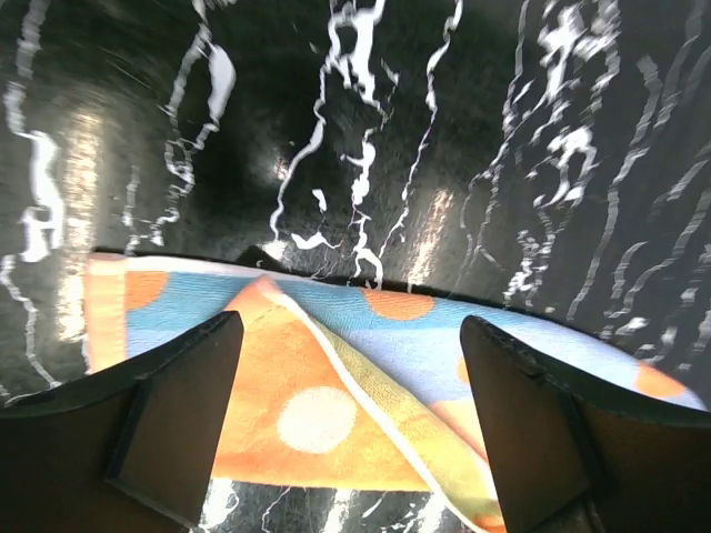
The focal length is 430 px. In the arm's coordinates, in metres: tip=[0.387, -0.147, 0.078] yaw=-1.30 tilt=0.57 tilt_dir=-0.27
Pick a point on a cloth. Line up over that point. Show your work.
Cloth: at (351, 399)
Going straight down, the gripper lands at: (308, 259)
Offset right in the picture ≈ 0.020 m
Offset up in the picture ≈ -0.084 m
Picture right, in the arm's axes = (cos(yaw), sin(yaw)) = (cos(-1.30), sin(-1.30)) = (0.267, -0.964)
Picture up, in the arm's axes = (-sin(yaw), cos(yaw)) = (0.964, 0.267)
Move = offset right × picture right + offset up × picture up = 0.020 × (0.267, -0.964) + (-0.084) × (0.964, 0.267) = (-0.076, -0.042) m
New position = tip + move = (0.387, -0.147) + (-0.076, -0.042) = (0.311, -0.189) m
Distance to move = √((-0.076)² + (-0.042)²) = 0.087 m
Lined up before the move (within 0.02 m)? 0.087 ≥ 0.02, so no
